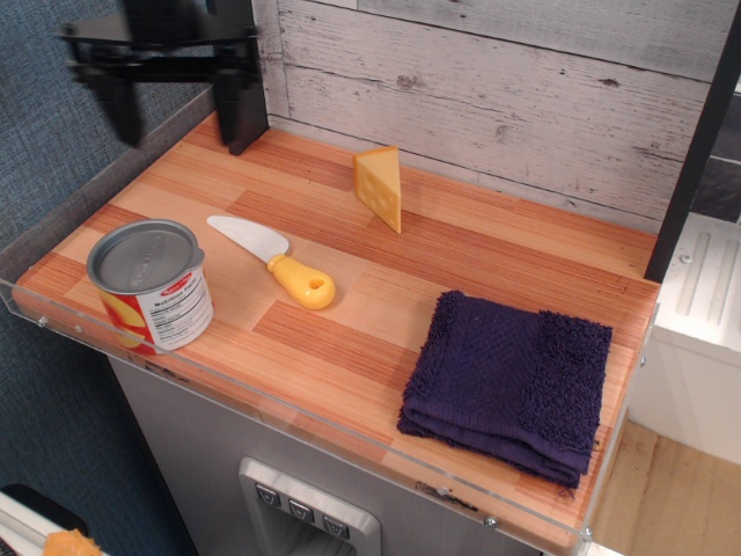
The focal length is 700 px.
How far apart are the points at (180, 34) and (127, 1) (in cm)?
2.8
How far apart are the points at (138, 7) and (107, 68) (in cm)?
4.1
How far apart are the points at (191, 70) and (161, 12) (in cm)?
3.8
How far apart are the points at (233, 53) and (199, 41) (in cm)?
2.0
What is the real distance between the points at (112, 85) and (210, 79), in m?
0.050
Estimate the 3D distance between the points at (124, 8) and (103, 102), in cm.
5.6
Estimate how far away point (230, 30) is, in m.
0.367
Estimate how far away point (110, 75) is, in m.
0.367
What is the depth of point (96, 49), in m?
0.371
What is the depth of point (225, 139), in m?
0.403
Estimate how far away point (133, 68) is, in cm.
37.4
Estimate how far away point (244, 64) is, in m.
0.379
